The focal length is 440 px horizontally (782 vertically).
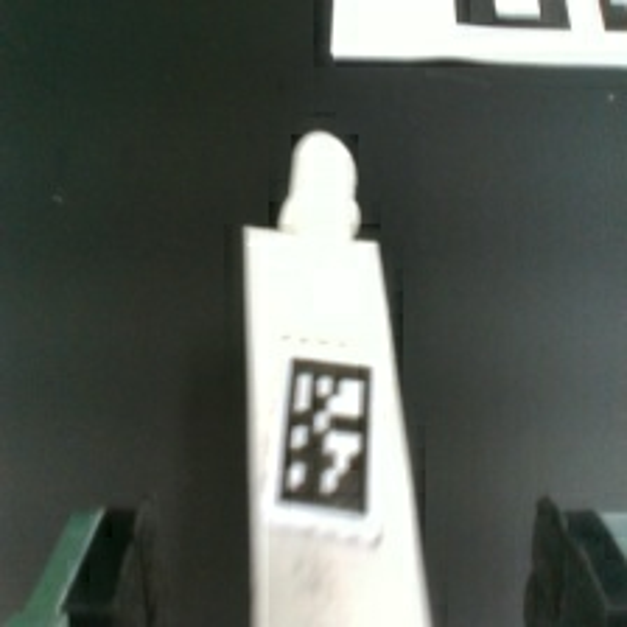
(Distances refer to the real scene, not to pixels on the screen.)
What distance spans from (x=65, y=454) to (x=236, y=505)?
5.5cm

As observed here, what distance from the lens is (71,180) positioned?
172 mm

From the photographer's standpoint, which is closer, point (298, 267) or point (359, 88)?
point (298, 267)

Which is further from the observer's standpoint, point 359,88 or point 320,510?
point 359,88

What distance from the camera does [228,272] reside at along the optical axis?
156 mm

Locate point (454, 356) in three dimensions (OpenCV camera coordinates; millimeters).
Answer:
(44, 9, 143)

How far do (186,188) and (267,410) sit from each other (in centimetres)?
8.4

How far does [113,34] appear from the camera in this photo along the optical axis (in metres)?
0.20

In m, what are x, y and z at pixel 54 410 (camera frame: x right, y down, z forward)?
(-0.085, 0.018, 0.143)

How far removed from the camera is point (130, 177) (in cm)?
17.1

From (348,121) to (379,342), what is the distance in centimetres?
8.0

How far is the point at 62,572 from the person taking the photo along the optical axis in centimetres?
6.9

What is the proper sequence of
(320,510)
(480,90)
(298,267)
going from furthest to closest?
(480,90)
(298,267)
(320,510)

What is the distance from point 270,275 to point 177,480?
49 millimetres

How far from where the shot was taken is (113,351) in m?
0.15

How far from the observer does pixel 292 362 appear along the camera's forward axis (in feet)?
0.36

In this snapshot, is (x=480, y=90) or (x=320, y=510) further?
(x=480, y=90)

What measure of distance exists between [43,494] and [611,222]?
0.20 m

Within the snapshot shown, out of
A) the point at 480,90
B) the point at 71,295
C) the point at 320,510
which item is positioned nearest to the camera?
the point at 320,510

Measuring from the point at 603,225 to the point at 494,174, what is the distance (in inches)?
1.49

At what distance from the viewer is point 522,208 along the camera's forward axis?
16.0 cm

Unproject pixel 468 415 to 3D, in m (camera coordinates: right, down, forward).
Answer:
(0.047, 0.019, 0.137)

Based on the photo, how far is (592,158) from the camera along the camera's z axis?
16.5cm
